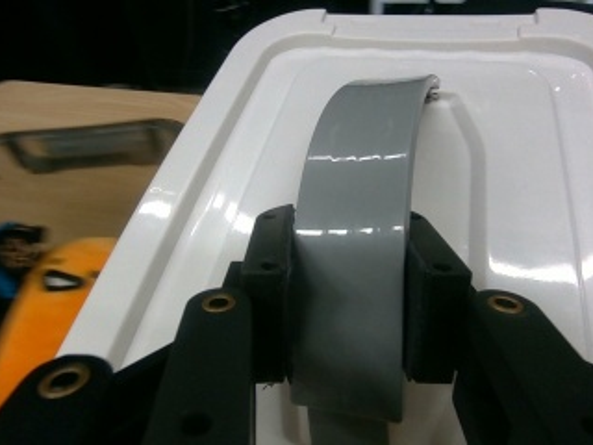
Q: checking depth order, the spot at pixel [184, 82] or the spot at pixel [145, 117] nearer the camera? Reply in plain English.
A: Closer: the spot at pixel [145, 117]
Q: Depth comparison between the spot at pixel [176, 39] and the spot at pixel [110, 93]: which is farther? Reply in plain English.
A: The spot at pixel [176, 39] lies farther out.
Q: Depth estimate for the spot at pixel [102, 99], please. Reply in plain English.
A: It's 0.5 meters away.
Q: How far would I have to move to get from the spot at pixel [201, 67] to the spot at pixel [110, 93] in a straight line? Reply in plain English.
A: About 1.2 meters.
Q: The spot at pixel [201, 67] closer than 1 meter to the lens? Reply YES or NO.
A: NO
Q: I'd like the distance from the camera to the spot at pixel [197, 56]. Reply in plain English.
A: Its depth is about 1.6 meters.
